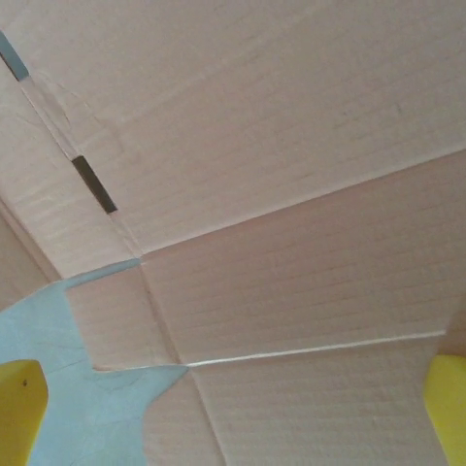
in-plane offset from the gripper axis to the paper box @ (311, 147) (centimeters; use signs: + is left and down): [-1.9, -5.0]
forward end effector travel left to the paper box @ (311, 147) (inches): 1.1
